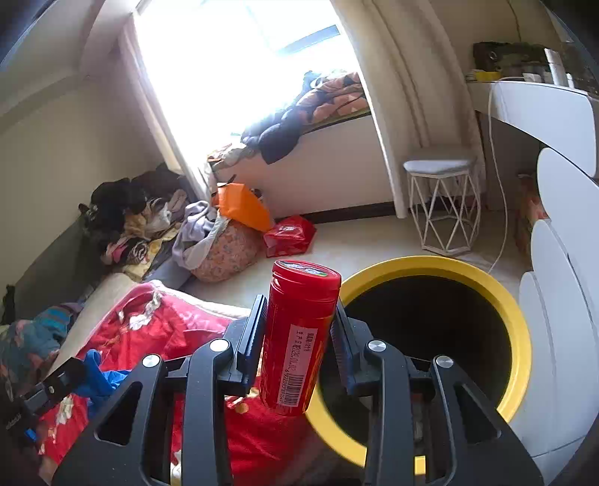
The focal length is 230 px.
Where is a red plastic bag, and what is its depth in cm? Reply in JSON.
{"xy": [290, 237], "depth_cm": 148.2}
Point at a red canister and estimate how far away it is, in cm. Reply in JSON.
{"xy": [304, 291], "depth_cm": 9.3}
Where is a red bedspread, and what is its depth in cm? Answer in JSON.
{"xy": [269, 434], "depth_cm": 20.2}
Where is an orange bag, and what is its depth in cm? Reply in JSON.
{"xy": [238, 203], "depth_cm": 146.8}
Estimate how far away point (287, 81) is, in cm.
169.1
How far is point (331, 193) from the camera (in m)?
1.494
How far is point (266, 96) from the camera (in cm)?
179.9
